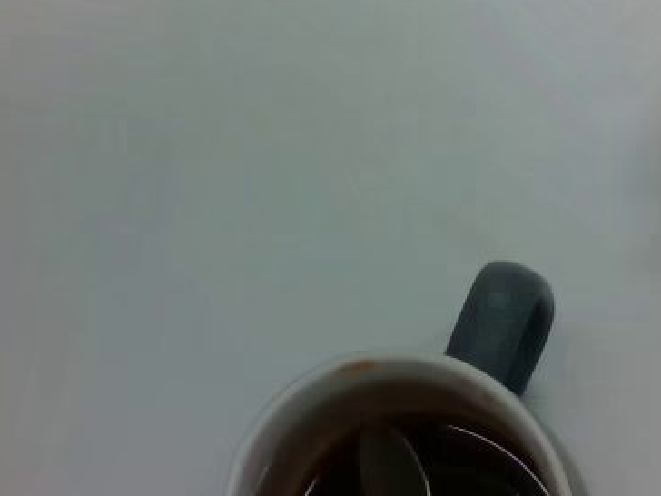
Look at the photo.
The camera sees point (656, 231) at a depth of 0.350 meters.
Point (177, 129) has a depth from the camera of 0.393 meters.
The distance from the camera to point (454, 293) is 0.354 meters.
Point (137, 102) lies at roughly 0.400 meters from the camera.
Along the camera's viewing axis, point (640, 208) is 0.353 meters out.
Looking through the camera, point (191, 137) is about 0.391 meters away.
